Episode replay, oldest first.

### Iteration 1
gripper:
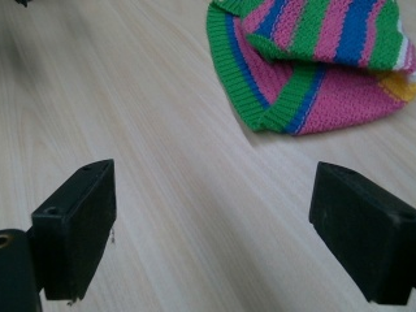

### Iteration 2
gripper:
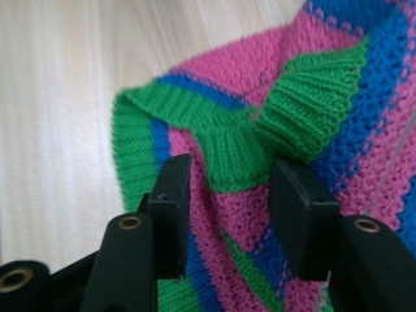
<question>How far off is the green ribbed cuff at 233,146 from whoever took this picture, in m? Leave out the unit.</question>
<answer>0.095</answer>
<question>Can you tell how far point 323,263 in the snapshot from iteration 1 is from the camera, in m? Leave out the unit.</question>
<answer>0.157</answer>
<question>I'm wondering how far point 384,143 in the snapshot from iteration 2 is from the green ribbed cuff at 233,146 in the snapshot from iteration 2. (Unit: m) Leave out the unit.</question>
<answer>0.043</answer>
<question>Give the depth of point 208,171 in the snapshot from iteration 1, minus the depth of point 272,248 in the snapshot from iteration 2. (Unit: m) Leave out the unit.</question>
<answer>0.103</answer>
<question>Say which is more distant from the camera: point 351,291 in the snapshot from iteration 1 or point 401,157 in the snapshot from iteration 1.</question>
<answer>point 401,157 in the snapshot from iteration 1</answer>
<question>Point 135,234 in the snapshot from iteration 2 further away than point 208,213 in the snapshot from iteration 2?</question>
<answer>no</answer>
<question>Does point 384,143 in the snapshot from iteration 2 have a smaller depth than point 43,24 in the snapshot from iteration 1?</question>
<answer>yes</answer>
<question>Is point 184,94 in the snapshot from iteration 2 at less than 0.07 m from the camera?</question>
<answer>no</answer>
